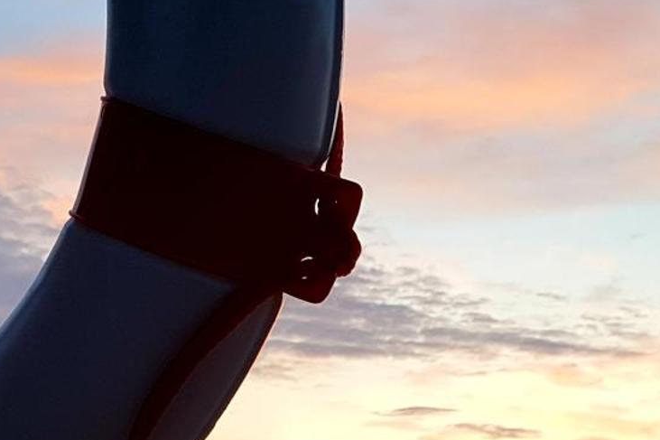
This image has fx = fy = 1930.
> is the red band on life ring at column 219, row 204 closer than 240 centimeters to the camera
Yes
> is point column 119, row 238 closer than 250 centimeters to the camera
Yes
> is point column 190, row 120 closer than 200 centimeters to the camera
Yes
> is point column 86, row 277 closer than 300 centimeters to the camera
Yes
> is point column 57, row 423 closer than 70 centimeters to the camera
No
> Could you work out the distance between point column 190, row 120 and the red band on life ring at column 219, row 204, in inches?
Approx. 2.1 inches
